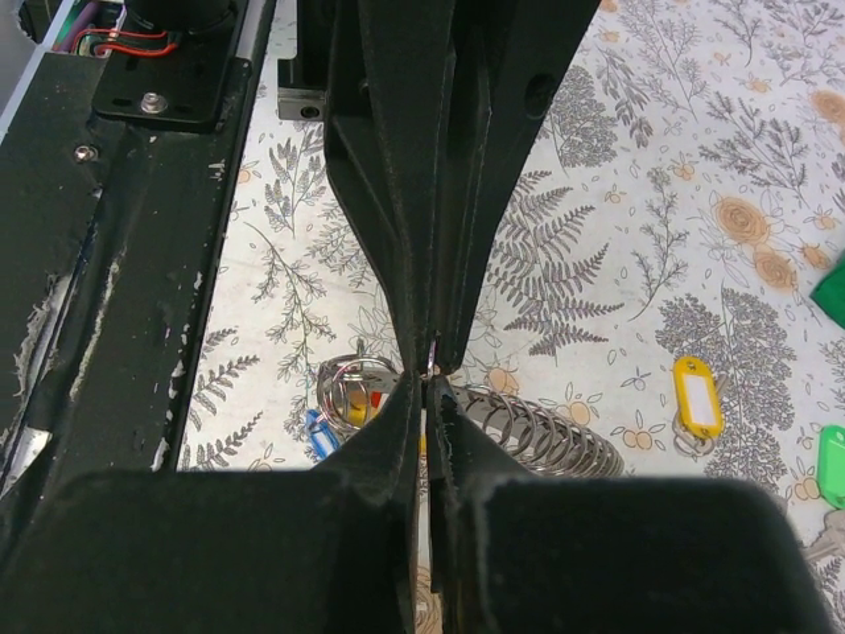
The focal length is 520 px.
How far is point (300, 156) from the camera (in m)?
0.32
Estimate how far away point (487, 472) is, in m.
0.08
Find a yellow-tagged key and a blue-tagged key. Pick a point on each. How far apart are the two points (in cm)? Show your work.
Yellow-tagged key: at (700, 408), depth ≈ 27.7 cm
Blue-tagged key: at (321, 443), depth ≈ 24.0 cm
Offset in the image plane ≈ 19.7 cm
Depth offset = 27.7 - 24.0 = 3.7 cm
Distance = √(offset in the image plane² + depth offset²) = √(19.7² + 3.7²) = 20.0 cm
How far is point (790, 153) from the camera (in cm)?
39.1
